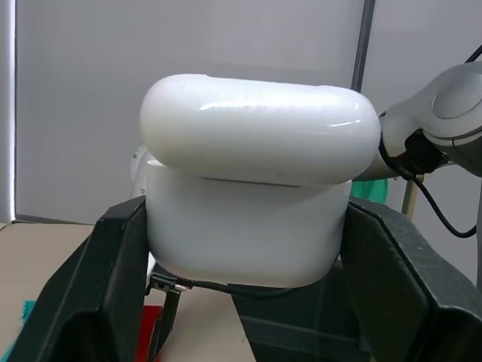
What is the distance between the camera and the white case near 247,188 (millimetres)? approximately 86 mm
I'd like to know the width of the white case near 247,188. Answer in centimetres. approximately 5.0 cm
